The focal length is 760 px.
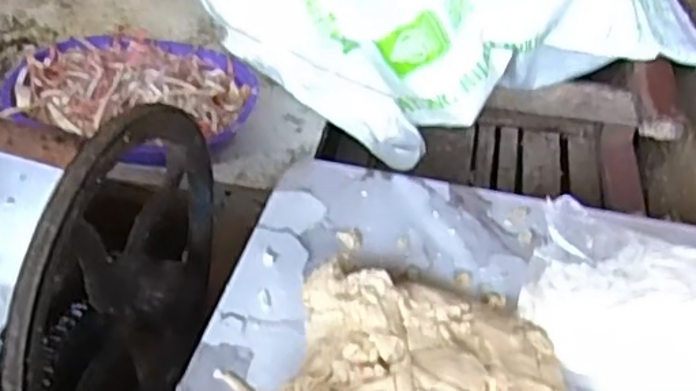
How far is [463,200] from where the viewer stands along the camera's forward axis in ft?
2.037

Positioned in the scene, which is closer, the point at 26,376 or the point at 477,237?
the point at 26,376

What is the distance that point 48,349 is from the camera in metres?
0.496

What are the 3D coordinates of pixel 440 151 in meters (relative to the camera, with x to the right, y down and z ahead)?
(0.156, -0.073, 1.259)

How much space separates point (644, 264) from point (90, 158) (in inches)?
13.63

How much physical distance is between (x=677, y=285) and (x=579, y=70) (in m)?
0.668

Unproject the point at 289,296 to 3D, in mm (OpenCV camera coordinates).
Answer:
(-41, 72, 546)

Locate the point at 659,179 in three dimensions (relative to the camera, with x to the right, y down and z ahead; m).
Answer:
(0.512, -0.027, 1.218)

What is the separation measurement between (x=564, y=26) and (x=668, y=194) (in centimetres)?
33.8

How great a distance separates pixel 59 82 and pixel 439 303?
2.104 feet

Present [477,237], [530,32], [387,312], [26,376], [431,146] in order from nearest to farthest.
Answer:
[26,376], [387,312], [477,237], [530,32], [431,146]

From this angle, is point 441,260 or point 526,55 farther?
point 526,55

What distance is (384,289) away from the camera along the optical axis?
0.480 meters

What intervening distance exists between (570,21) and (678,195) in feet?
1.100

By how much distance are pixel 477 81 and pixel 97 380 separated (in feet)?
2.087

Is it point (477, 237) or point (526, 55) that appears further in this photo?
point (526, 55)

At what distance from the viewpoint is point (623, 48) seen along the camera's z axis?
1029 mm

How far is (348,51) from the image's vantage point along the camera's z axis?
1.009 m

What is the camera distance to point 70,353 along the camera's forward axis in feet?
1.639

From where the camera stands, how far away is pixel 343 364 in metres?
0.463

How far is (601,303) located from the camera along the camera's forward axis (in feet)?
1.573

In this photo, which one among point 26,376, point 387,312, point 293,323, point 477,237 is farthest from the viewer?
point 477,237

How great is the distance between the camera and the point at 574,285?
1.632 ft
